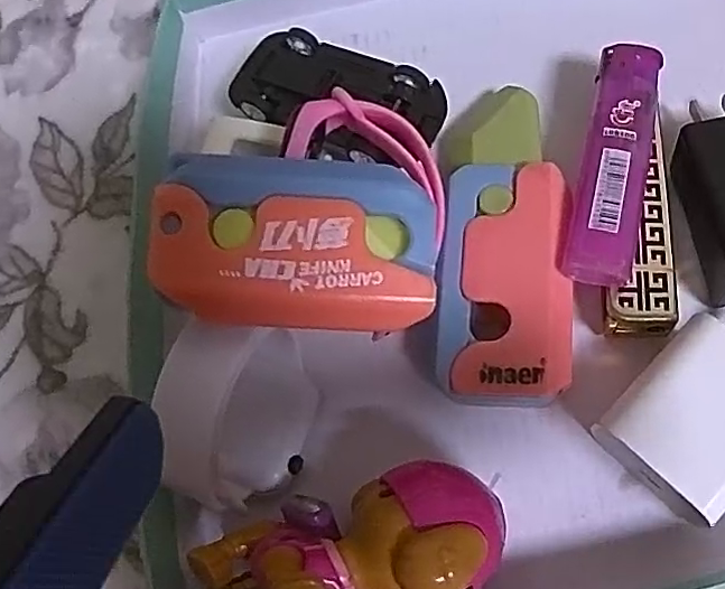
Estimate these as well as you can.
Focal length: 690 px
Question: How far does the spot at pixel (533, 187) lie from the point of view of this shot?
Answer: 7 in

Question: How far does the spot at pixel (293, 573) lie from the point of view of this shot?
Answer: 6 in

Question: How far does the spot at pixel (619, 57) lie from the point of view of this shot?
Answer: 8 in

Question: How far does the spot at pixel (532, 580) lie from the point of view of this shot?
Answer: 7 in

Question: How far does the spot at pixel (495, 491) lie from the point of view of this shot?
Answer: 7 in

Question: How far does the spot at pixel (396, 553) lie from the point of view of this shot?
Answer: 6 in

